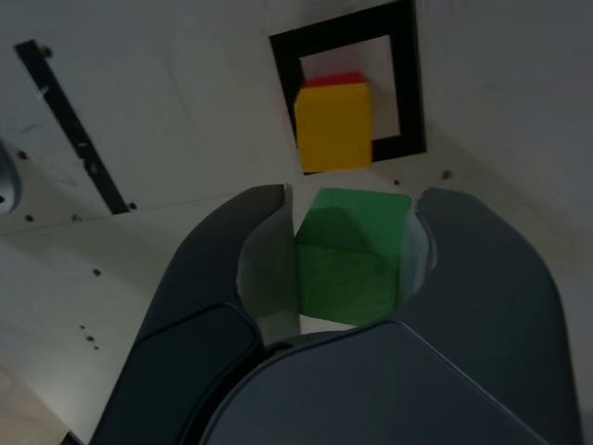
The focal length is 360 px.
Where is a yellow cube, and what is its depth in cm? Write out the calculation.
Position in the image: (334, 113)
Edges: (330, 85), (338, 169)
Apparent size = √((338 - 330)² + (169 - 85)²) = 84 px
Actual size ≈ 5.2 cm
Depth = focal length × actual size / apparent size = 360 × 5.2 / 84 = 22.3 cm
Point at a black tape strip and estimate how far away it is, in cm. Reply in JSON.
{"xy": [28, 50], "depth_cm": 27.2}
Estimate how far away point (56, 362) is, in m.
0.48
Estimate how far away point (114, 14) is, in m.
0.25
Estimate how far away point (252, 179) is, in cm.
30.8
